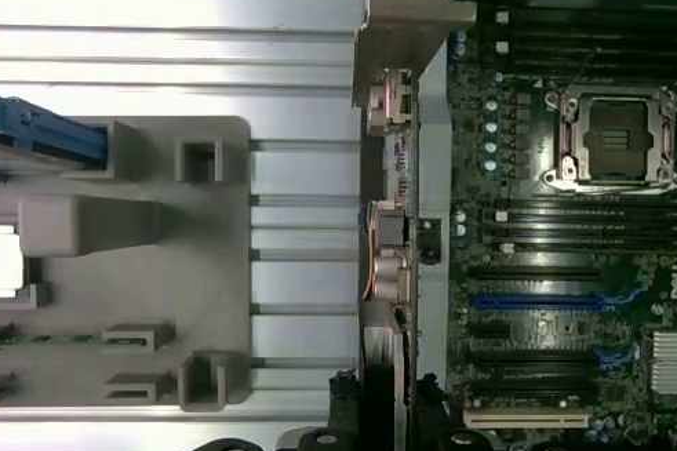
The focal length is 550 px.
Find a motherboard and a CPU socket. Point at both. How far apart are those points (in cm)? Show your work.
Motherboard: at (626, 191), depth ≈ 38.3 cm
CPU socket: at (617, 128), depth ≈ 38.1 cm
Offset across the image ≈ 4.4 cm
Depth offset = 38.3 - 38.1 = 0.2 cm
Distance = √(offset across the image² + depth offset²) = √(4.4² + 0.2²) = 4.4 cm
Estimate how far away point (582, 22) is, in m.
0.378
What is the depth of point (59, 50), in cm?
38.7
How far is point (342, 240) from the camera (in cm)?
39.8
